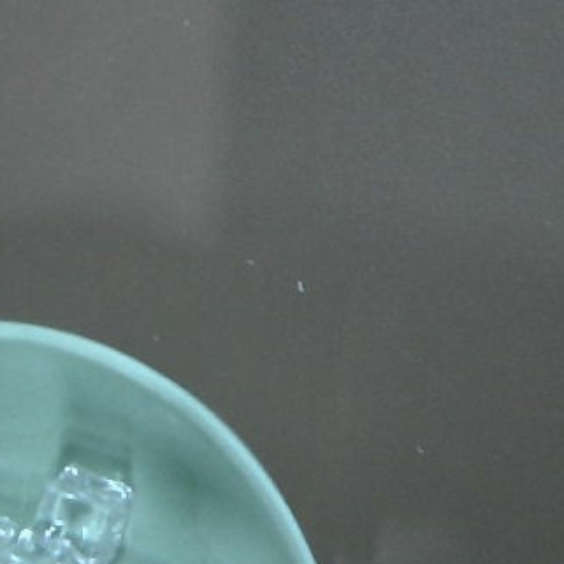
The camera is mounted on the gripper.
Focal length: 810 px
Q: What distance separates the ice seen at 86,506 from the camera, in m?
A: around 0.193 metres
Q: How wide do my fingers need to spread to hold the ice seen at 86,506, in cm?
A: around 2.1 centimetres
